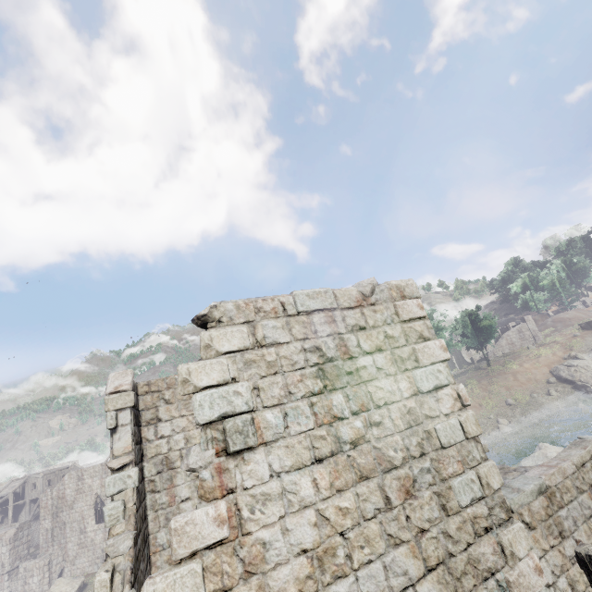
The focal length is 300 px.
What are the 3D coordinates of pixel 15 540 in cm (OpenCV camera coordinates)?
(-2983, 2600, 3145)

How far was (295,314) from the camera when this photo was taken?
475 cm

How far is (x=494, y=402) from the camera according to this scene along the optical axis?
36.6 m

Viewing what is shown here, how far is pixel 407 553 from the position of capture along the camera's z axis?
153 inches

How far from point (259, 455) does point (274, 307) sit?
206cm

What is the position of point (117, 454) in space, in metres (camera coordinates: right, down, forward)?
(-3.82, 3.39, 6.32)

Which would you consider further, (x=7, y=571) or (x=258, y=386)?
(x=7, y=571)

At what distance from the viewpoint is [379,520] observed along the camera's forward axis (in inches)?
155

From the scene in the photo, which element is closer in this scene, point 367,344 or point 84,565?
point 367,344

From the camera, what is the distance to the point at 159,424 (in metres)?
8.23

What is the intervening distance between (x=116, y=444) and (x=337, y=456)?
514 cm

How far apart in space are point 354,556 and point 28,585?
42.4 metres

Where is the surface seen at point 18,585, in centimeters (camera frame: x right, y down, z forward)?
(-2807, 2928, 2989)

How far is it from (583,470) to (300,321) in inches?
315

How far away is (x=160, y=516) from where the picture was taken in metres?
7.45

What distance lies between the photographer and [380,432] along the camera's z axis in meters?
4.44

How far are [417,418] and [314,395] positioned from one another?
1819mm

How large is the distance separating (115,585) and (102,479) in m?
36.2

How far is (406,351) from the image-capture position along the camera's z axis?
522 centimetres

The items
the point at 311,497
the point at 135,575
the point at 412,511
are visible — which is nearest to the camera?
the point at 311,497

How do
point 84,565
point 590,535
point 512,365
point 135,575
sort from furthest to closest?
point 512,365, point 84,565, point 590,535, point 135,575

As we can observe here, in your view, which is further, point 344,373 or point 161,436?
point 161,436

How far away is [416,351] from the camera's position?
5.22m
